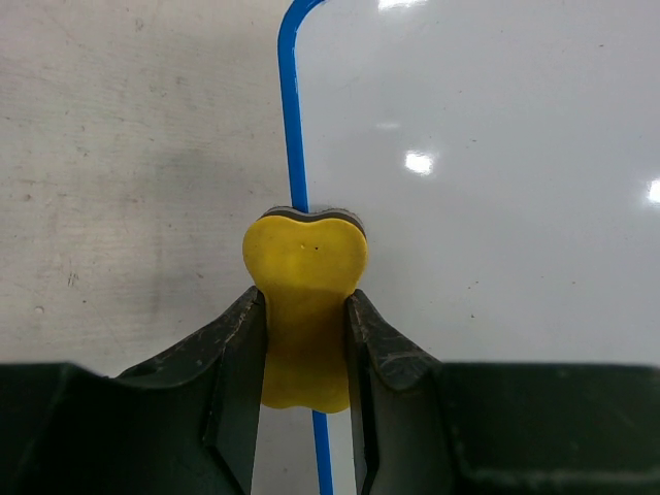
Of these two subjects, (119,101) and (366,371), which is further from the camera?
(119,101)

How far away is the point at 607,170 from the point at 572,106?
27mm

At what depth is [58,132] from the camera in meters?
0.208

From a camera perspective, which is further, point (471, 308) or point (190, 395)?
point (471, 308)

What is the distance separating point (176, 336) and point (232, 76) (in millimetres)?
169

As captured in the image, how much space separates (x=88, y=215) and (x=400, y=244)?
0.168m

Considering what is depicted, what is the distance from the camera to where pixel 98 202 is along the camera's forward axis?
8.50 inches

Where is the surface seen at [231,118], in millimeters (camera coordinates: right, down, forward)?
(-59, -87, 263)

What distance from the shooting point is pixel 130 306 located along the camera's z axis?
22.1 centimetres

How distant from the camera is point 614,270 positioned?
0.494ft

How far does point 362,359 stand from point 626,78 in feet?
0.430

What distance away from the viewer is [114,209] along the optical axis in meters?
0.220

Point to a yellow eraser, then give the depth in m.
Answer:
[305, 299], 0.130 m

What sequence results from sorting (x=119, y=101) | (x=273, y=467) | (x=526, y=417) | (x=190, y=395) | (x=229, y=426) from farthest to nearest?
(x=273, y=467) > (x=119, y=101) > (x=229, y=426) > (x=190, y=395) > (x=526, y=417)

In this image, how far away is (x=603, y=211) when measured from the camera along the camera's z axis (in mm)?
145

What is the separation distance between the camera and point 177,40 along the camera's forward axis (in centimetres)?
24.7

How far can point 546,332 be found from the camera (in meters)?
0.155

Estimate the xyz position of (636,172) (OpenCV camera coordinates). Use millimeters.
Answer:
(112, -28, 142)
